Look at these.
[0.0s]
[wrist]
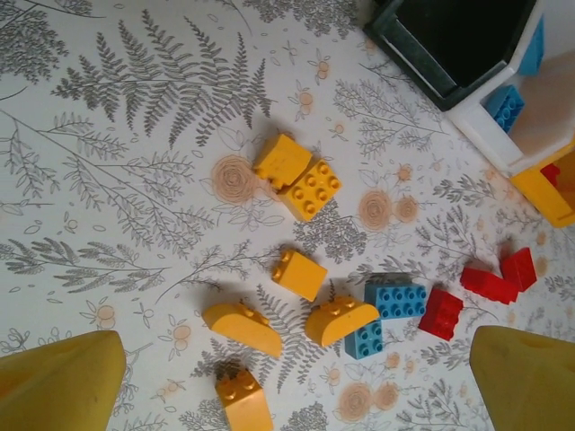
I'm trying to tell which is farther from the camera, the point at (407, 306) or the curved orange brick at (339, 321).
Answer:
The point at (407, 306)
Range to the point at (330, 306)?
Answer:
0.318 m
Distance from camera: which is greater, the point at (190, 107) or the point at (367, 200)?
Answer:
The point at (367, 200)
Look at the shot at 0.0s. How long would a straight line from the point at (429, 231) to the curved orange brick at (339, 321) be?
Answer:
0.158 m
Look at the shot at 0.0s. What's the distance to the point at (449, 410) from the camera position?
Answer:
0.411 m
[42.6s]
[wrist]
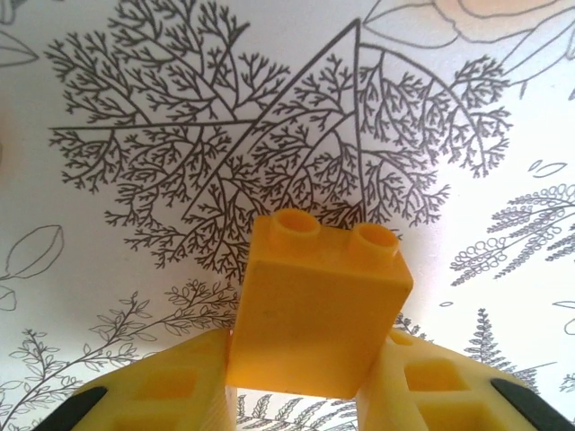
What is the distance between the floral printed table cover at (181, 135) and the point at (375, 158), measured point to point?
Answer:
0.037 m
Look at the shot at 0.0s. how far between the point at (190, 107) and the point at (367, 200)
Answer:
0.185 m
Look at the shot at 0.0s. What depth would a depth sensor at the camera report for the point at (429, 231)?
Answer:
0.387 m
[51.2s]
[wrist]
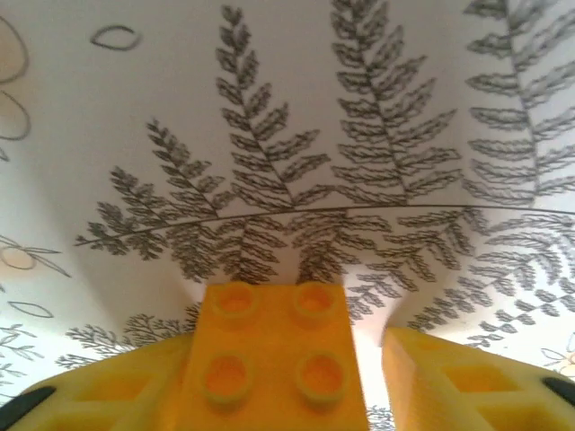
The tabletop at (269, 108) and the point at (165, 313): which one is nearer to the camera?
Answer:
The tabletop at (269, 108)
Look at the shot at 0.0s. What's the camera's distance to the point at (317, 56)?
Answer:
0.320 m
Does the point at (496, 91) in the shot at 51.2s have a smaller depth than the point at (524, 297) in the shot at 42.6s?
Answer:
Yes
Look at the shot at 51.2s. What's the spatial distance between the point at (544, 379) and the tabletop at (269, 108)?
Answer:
0.069 m
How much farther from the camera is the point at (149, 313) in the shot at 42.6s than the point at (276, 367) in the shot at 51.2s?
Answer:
0.025 m
